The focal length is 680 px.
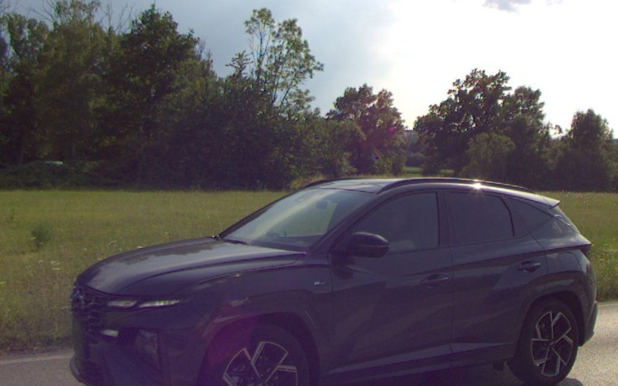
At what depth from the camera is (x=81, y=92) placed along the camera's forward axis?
48.0 m

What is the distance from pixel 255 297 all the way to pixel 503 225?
7.84ft

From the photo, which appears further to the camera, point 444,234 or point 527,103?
point 527,103

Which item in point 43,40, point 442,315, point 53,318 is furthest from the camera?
point 43,40

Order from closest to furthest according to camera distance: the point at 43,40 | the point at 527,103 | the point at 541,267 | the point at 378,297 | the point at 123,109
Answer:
the point at 378,297 → the point at 541,267 → the point at 123,109 → the point at 43,40 → the point at 527,103

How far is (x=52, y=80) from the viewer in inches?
1906

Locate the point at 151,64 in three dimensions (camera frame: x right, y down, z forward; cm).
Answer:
(-1176, -928, 5150)

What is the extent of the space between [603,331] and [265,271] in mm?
3147

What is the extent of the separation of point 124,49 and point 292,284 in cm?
5117

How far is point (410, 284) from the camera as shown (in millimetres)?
4696

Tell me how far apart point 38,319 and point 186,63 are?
47.9 meters

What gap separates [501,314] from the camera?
523 centimetres

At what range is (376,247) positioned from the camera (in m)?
4.85

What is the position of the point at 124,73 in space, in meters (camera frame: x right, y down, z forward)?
(-13.51, -8.43, 50.47)

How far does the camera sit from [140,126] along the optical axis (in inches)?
2002

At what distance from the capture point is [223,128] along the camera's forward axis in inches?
1907

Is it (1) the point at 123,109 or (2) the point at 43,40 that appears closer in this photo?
(1) the point at 123,109

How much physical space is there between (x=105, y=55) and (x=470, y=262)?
165 ft

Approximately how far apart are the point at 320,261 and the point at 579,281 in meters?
2.55

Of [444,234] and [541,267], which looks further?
[541,267]

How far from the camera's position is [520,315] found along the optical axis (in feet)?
17.8

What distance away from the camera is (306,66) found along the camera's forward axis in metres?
51.5

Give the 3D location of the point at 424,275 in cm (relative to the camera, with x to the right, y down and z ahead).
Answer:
(80, 55, 463)
